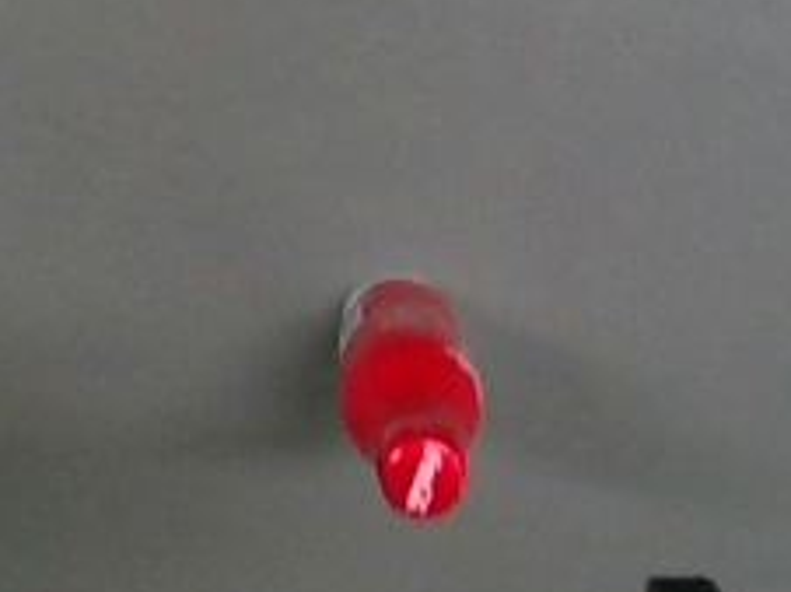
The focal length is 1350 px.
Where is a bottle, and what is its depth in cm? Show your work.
Location: (407, 369)
Edges: (341, 399), (481, 399)
Apparent size = 481 - 341 = 140 px
Actual size ~ 5.0 cm
Depth = focal length * actual size / apparent size = 1350 * 5.0 / 140 = 48.2 cm
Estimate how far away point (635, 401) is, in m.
0.610
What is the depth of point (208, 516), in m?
0.617
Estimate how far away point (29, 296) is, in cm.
60.5
